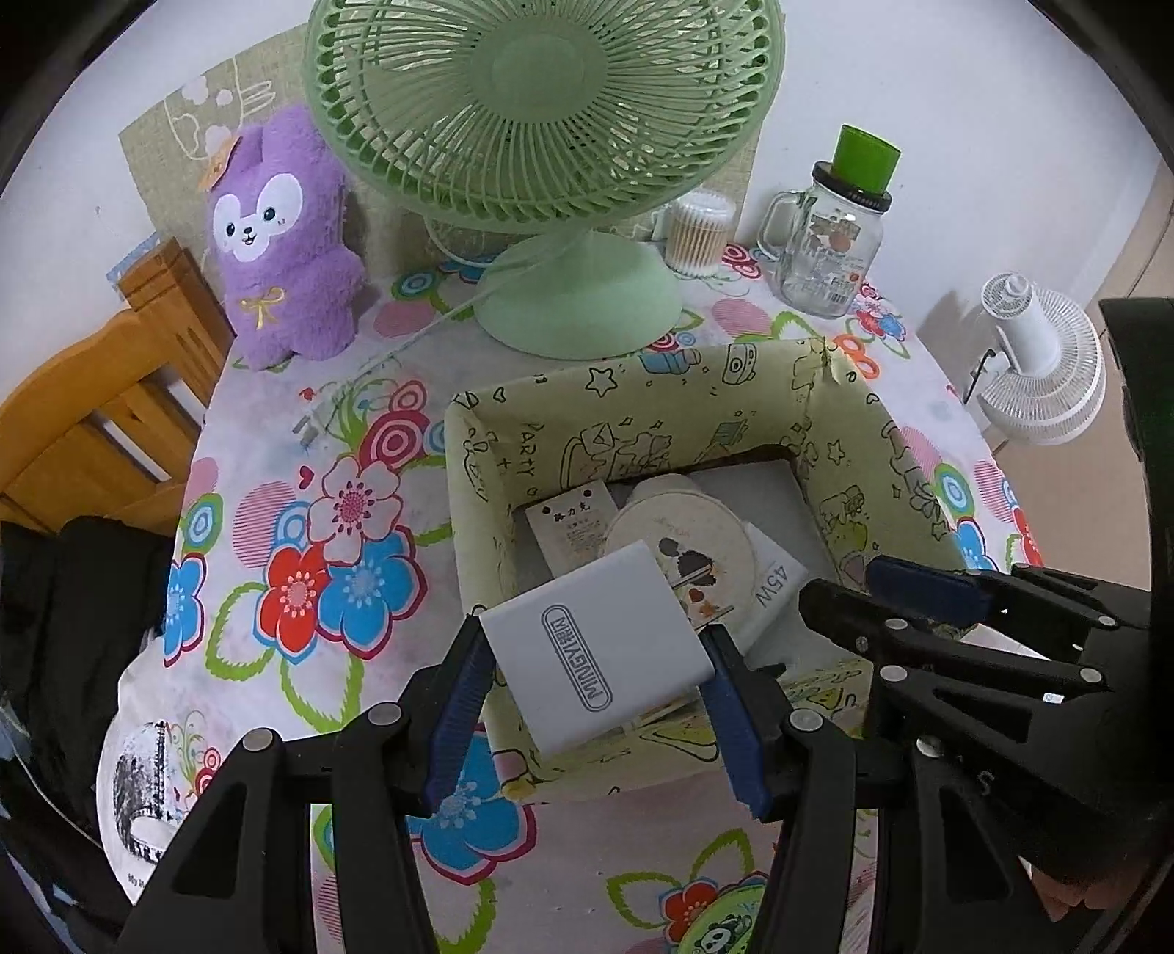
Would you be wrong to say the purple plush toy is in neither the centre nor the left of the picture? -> yes
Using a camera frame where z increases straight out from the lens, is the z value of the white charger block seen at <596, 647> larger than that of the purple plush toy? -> no
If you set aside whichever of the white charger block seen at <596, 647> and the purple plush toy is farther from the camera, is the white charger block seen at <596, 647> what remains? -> yes
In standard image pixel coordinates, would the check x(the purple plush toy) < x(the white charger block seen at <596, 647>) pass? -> yes
